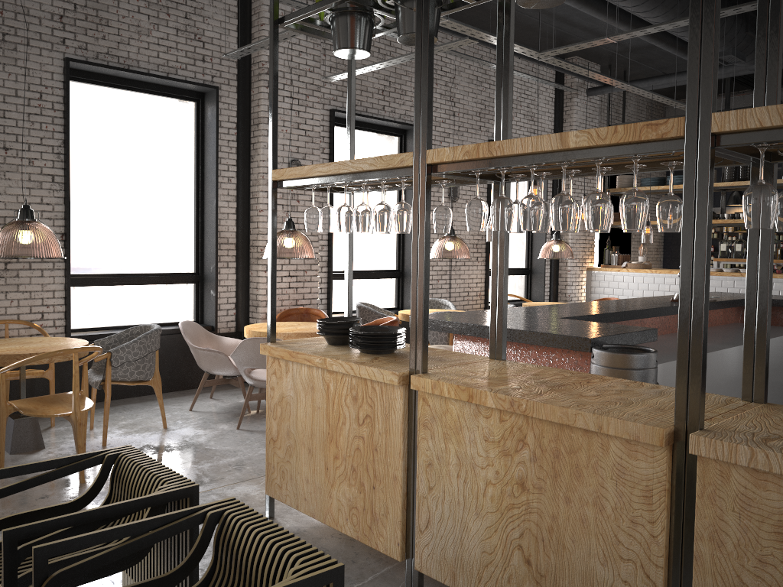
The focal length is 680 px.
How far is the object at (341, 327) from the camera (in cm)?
390.5
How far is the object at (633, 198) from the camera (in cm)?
273.4
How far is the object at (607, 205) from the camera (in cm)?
284.1
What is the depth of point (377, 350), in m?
3.623
